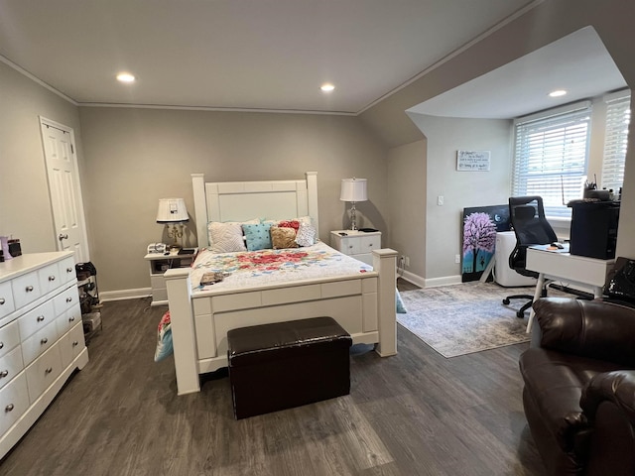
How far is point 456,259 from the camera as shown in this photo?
14.6 feet

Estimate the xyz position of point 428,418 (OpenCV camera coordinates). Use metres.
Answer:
(0.63, 1.03, 1.89)

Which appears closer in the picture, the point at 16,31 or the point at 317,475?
the point at 317,475

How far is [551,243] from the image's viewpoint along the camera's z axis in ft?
11.1

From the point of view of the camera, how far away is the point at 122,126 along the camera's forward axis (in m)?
3.92

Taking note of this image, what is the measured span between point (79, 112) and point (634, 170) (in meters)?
5.15

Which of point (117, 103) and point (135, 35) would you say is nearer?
point (135, 35)

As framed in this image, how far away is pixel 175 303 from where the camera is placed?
81.0 inches

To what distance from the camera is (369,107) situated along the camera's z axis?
423 centimetres

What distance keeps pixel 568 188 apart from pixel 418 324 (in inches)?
97.5

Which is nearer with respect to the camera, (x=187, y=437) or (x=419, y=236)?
(x=187, y=437)

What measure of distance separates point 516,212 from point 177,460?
3545mm

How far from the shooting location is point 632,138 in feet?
6.81

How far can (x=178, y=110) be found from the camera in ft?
13.3

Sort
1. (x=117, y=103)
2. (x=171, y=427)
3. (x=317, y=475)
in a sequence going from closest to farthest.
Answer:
(x=317, y=475)
(x=171, y=427)
(x=117, y=103)

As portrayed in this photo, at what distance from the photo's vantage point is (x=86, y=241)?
12.5ft

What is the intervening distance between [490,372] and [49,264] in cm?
309

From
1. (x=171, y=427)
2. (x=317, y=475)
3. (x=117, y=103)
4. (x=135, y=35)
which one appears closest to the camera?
(x=317, y=475)

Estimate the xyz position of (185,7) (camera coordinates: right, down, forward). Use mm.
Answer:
(-773, -1345, 1928)

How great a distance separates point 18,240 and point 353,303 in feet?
8.04

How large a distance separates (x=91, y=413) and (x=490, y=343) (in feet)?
9.62

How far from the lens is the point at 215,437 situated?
70.1 inches

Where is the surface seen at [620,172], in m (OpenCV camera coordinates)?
(2.99, -0.65, 3.26)
